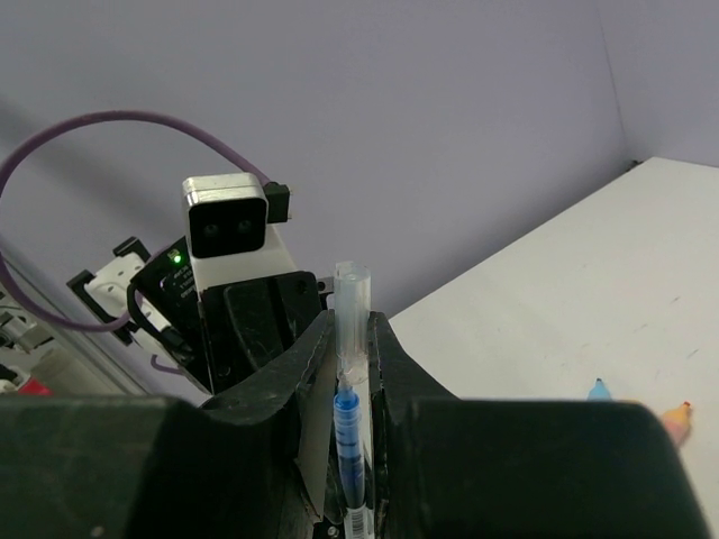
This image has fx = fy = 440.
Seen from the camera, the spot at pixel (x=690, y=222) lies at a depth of 24.8 inches.
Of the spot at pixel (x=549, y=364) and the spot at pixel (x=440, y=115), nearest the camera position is the spot at pixel (x=549, y=364).
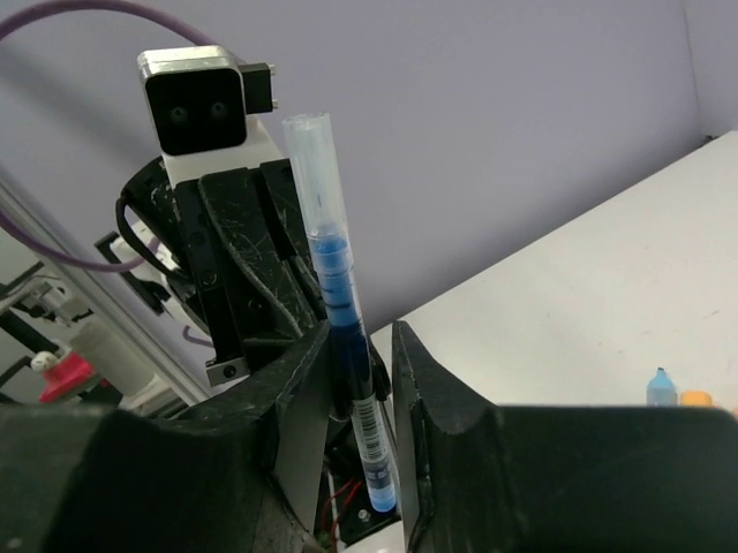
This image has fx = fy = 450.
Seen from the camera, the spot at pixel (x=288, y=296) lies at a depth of 6.7 inches.
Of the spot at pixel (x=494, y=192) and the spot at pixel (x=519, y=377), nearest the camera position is the spot at pixel (x=519, y=377).
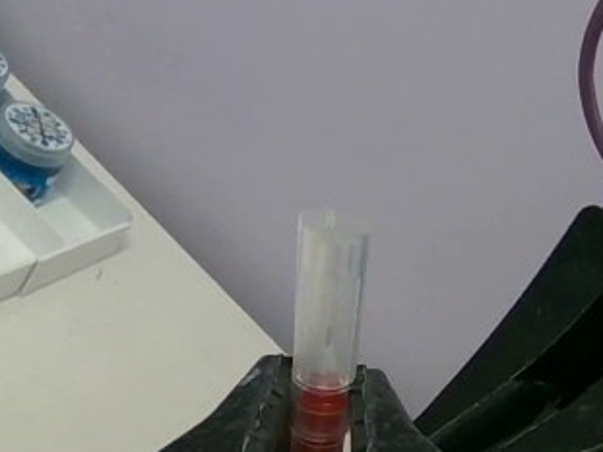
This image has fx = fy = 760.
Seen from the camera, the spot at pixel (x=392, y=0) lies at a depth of 27.6 inches.
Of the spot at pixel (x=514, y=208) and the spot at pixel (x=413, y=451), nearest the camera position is the spot at pixel (x=413, y=451).
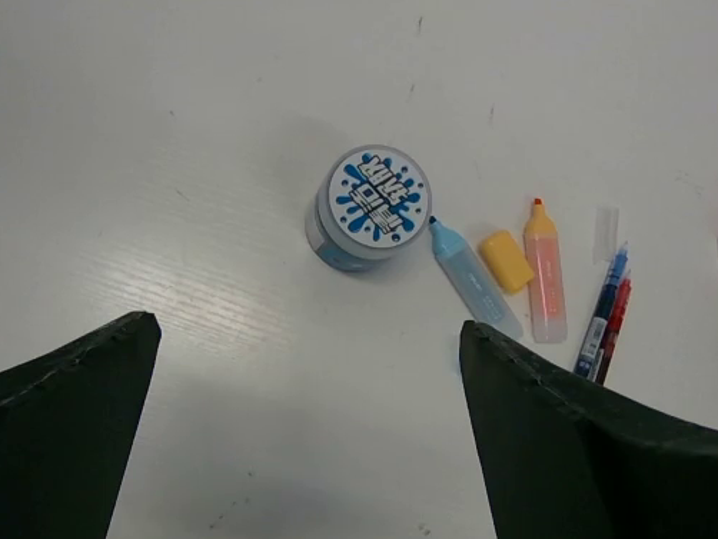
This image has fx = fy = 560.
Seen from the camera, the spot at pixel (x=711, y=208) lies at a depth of 18.1 inches.
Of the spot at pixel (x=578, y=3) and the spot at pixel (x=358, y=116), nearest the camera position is the spot at pixel (x=358, y=116).
